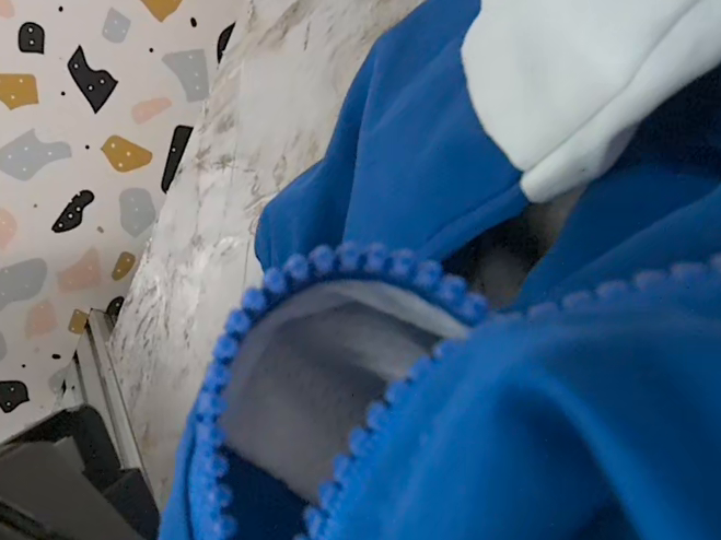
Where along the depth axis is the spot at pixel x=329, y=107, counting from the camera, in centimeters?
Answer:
37.0cm
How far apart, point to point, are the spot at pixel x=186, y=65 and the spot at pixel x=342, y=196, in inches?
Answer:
14.8in
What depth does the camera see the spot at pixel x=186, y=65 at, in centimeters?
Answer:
57.9cm
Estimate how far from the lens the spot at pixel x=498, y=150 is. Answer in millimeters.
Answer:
172mm
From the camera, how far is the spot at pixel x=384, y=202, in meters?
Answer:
0.198m
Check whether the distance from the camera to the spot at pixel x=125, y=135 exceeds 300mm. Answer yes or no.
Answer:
yes
